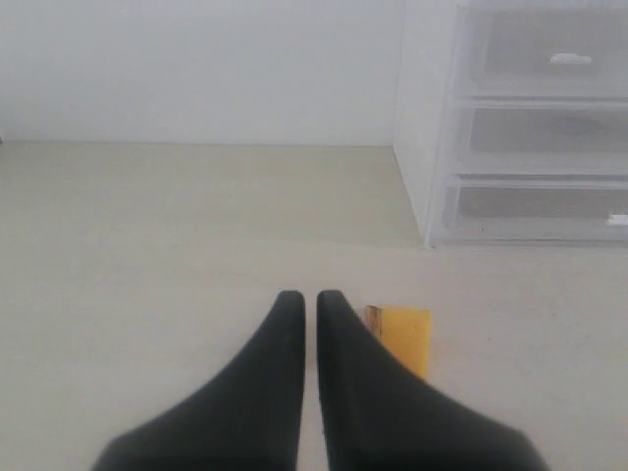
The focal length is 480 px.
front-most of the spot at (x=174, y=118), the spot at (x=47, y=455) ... The spot at (x=47, y=455)
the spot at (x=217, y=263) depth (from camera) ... 46 centimeters
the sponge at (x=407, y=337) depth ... 34 centimeters
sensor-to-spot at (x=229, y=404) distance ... 7 centimeters
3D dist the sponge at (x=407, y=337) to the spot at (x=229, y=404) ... 29 centimeters
